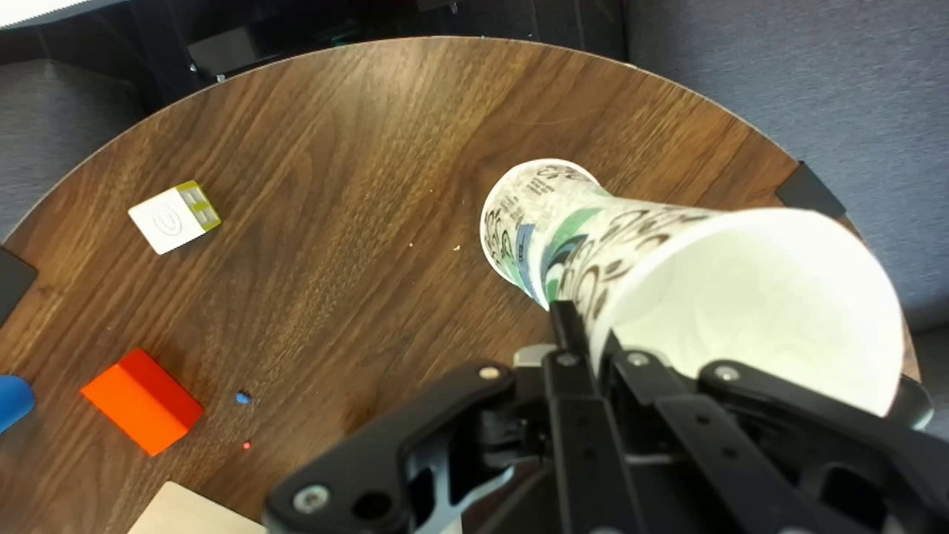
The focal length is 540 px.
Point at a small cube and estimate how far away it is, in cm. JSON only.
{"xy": [174, 216], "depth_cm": 30.6}
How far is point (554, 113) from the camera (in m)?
0.339
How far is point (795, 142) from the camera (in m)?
1.005
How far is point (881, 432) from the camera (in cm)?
10.0
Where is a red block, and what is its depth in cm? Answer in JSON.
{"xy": [140, 400], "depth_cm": 33.1}
